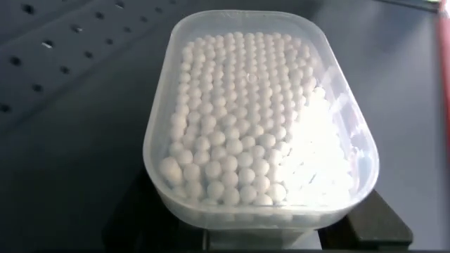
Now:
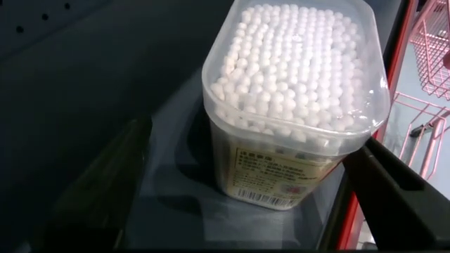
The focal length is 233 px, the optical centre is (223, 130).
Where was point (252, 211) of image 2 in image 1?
out of view
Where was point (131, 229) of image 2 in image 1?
out of view
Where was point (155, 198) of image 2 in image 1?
out of view
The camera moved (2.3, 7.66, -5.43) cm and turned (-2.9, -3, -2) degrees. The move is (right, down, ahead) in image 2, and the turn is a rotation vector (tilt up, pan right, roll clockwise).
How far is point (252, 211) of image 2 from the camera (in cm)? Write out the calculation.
Match in image 1: out of view, so can't triangulate
Depth by eye ~ 14.1 cm
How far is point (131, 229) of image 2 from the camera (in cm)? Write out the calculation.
Match in image 1: out of view, so can't triangulate
Depth by eye ~ 13.5 cm
